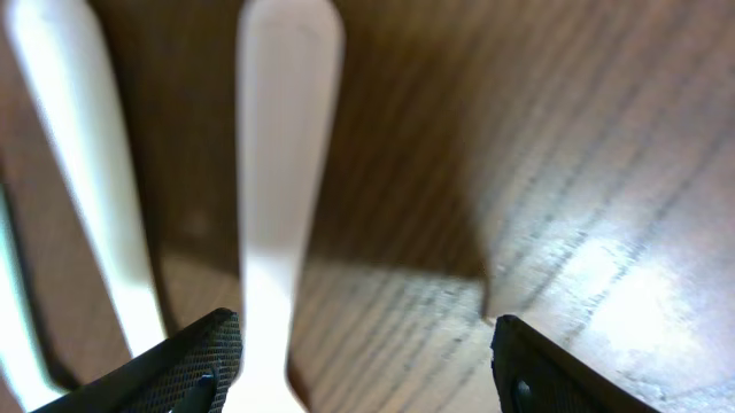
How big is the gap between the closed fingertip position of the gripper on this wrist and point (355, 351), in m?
0.02

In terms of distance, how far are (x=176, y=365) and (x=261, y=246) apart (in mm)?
42

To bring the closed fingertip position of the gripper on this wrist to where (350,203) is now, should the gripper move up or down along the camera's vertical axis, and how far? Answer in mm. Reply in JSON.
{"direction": "up", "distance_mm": 35}

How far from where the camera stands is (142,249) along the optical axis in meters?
0.11

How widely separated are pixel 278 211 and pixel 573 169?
7.5 centimetres

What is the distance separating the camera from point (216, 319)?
0.09m

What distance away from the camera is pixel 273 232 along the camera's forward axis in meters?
0.10

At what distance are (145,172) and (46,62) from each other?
0.04 m

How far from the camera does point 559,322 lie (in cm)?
10.2

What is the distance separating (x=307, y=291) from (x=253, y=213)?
28 millimetres

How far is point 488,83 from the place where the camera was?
84 mm

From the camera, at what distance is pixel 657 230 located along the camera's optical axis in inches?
3.54

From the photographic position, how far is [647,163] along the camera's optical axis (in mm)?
85

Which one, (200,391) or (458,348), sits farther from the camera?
(458,348)

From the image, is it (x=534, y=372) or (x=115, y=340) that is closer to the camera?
(x=534, y=372)

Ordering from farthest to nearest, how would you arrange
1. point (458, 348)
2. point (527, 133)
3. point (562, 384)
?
point (458, 348)
point (527, 133)
point (562, 384)

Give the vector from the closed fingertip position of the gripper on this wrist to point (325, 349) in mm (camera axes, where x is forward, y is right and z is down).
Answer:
(21, -12, 10)

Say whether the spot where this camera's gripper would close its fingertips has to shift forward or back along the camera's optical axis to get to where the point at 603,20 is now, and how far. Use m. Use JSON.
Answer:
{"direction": "back", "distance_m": 0.018}

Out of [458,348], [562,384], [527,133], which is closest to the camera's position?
[562,384]

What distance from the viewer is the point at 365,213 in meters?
0.10

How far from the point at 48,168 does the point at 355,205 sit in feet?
0.30

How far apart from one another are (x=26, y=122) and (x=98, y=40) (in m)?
0.04

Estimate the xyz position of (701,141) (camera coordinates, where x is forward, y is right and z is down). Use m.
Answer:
(0.082, 0.075, -0.014)

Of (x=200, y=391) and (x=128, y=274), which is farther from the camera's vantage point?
(x=128, y=274)

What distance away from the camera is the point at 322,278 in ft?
0.35

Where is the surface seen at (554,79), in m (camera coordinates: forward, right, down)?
(0.082, 0.042, -0.028)

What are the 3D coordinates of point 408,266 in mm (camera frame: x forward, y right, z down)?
(102, 12, 17)
